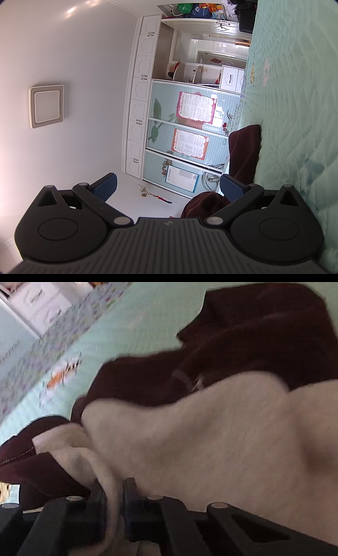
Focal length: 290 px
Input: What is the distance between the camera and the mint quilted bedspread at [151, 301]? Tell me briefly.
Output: I'd estimate 631 mm.
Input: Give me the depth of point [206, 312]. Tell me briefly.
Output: 350 mm from the camera.
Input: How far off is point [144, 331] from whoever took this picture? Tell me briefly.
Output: It's about 531 mm away.
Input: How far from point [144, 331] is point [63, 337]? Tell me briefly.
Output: I'd say 614 mm.
